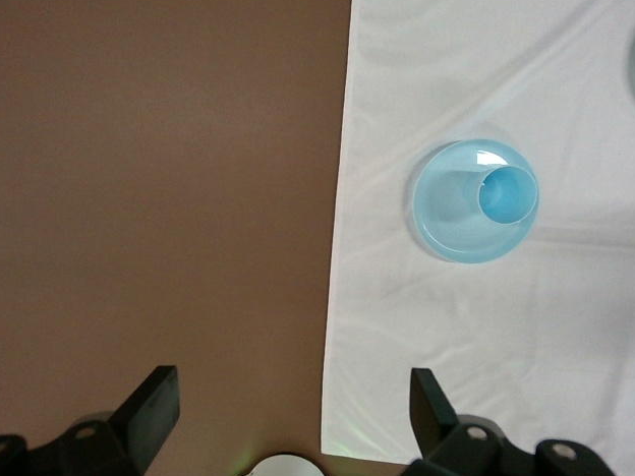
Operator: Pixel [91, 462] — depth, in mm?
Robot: I'd estimate 90 millimetres.
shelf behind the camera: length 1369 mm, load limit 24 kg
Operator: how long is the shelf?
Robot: 1369 mm
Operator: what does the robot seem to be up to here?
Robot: it seems to be handling tableware, maybe placing or picking up a cup on a plate.
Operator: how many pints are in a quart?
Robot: two pints
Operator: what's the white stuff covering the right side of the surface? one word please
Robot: cloth
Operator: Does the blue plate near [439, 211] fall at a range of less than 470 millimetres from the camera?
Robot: No
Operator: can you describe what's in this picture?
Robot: a light blue cup sits on a matching blue plate on a white cloth, next to a bare brown surface, with dark gripper fingers at the bottom edge.
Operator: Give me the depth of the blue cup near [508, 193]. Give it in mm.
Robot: The depth is 567 millimetres.
